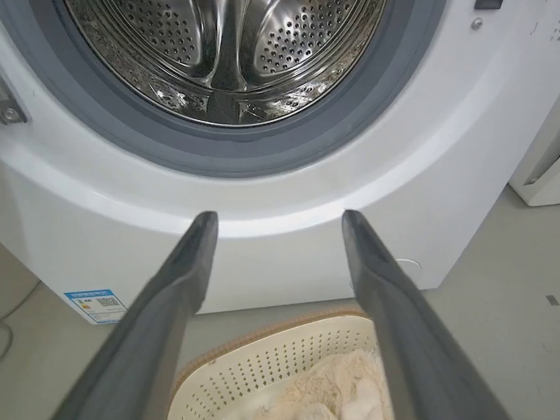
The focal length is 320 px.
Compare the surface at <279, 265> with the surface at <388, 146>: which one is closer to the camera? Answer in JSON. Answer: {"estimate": "surface at <388, 146>"}
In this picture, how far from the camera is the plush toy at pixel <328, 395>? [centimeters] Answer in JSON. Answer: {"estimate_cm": 36.5}
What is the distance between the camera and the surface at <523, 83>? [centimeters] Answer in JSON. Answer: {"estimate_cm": 27.2}
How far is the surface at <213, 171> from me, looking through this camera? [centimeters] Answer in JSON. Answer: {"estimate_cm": 34.4}
